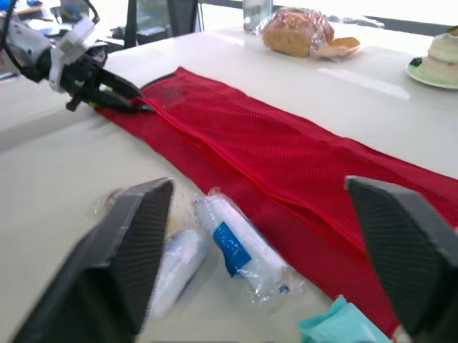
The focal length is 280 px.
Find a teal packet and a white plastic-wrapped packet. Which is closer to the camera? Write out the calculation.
Teal packet: at (344, 324), depth ≈ 16.2 cm
White plastic-wrapped packet: at (252, 260), depth ≈ 20.5 cm
Depths: 16.2 < 20.5
Closer to the camera: teal packet
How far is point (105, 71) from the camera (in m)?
0.42
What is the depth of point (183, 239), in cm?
22.3
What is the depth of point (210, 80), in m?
0.51
